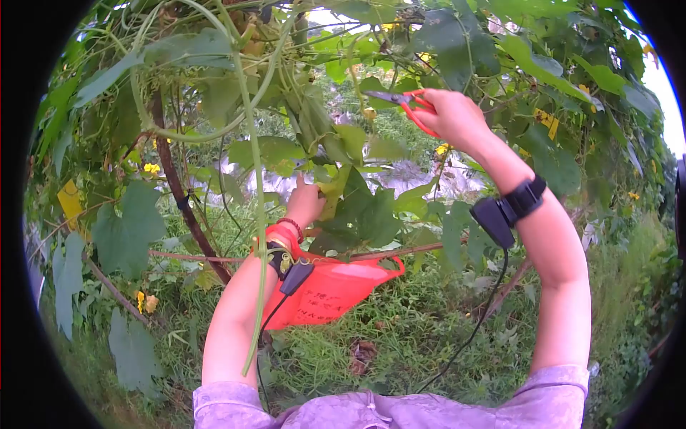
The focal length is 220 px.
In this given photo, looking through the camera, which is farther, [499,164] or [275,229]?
[275,229]

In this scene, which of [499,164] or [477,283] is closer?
[499,164]

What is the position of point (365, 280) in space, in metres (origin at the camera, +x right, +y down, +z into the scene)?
(0.016, 0.174, 0.520)

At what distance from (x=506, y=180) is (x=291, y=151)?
55.2 centimetres

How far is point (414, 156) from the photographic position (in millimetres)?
2599

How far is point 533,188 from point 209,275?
1026mm

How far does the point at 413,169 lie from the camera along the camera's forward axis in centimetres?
291.8

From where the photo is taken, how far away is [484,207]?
23.1cm

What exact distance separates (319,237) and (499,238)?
394mm

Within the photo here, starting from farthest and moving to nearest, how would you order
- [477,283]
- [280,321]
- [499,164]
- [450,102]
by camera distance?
[477,283] > [280,321] > [450,102] > [499,164]

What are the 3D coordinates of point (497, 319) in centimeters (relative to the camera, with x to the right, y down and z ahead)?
(88.1, 69.3, 106.2)

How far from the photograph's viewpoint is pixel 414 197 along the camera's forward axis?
0.57 meters

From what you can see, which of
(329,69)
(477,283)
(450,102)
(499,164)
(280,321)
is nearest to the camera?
(499,164)

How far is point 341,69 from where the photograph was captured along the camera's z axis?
516mm

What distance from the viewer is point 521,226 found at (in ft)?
0.69

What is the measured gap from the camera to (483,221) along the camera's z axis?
0.762 ft

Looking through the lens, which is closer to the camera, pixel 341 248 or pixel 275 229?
pixel 275 229

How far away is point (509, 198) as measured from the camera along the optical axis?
0.21 meters

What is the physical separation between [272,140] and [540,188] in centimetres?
58.8

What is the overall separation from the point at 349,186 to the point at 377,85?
0.828ft

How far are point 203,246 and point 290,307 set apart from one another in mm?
301

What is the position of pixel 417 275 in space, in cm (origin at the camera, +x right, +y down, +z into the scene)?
(38.9, 43.3, 136.1)

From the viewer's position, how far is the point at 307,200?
416 mm
